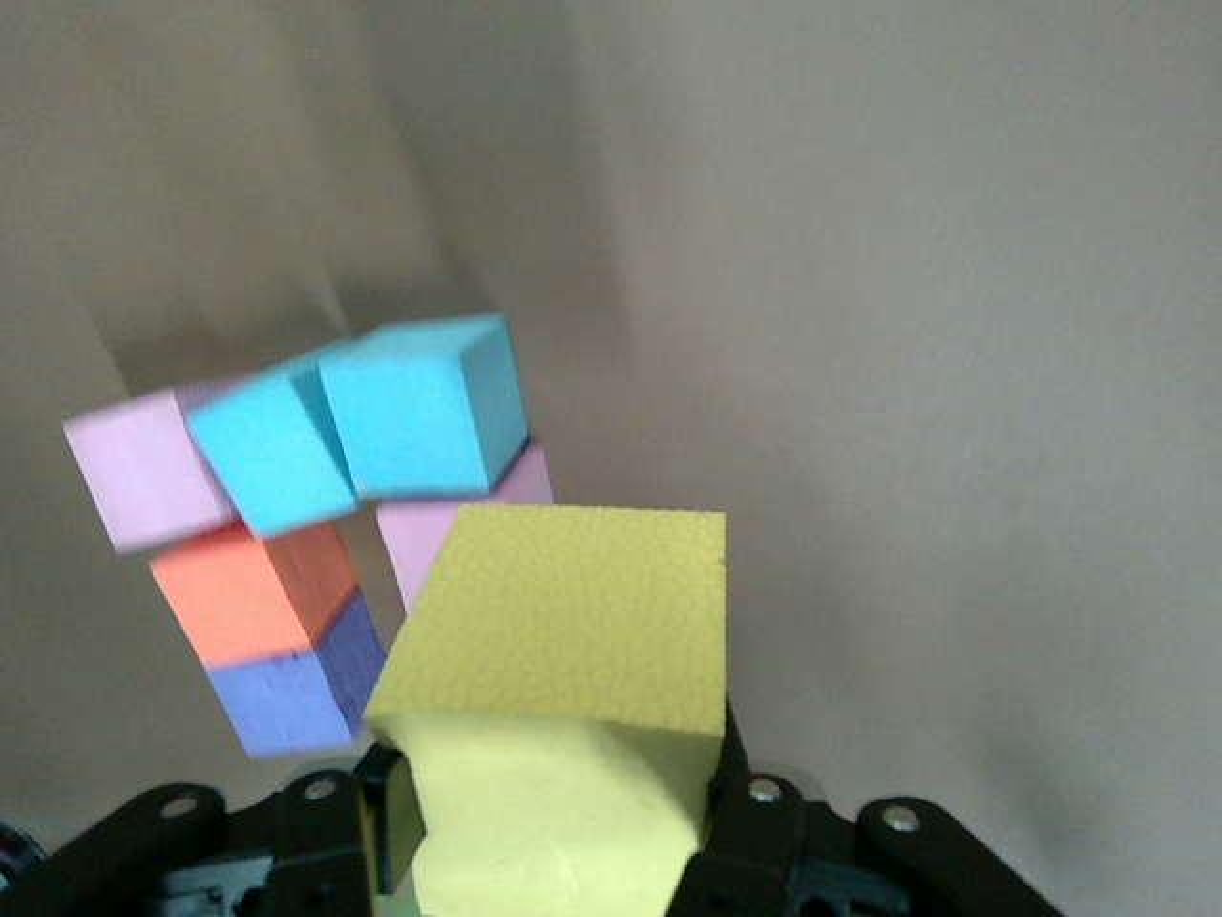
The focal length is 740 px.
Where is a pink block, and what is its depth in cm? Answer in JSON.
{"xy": [155, 488], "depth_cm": 32.7}
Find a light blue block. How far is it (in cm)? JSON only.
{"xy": [426, 400], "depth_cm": 29.2}
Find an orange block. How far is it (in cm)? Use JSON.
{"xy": [252, 600], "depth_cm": 34.9}
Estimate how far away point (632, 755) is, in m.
0.117
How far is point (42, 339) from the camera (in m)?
0.382
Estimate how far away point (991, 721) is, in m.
0.374
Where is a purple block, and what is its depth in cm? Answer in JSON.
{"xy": [298, 702], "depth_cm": 37.5}
